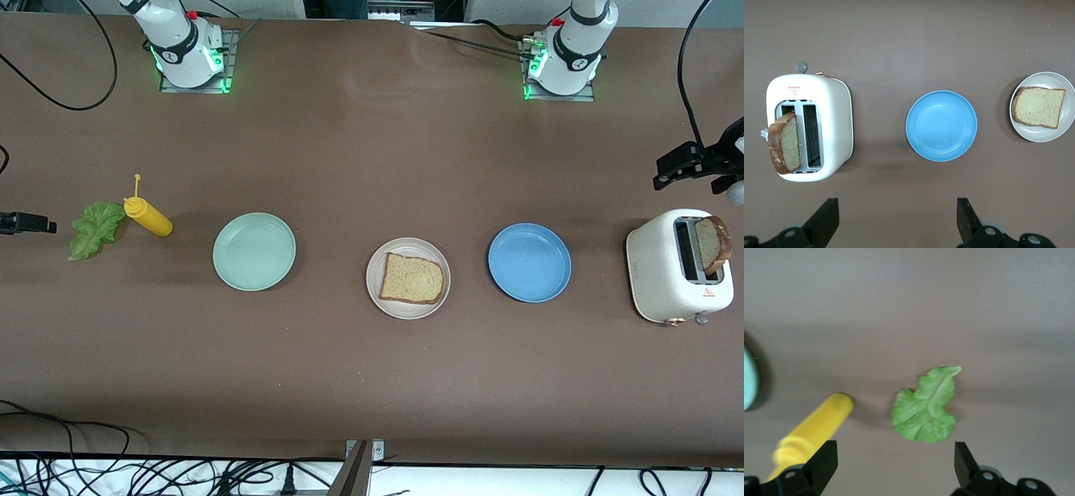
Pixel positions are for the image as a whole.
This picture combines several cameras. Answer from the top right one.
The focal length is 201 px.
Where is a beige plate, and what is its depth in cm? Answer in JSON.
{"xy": [1044, 76], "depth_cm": 55.7}
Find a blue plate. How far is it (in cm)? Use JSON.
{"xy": [940, 125], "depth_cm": 56.9}
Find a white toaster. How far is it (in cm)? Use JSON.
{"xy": [834, 119], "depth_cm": 41.2}
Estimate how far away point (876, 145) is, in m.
0.574
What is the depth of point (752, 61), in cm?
52.6
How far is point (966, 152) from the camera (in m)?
0.591
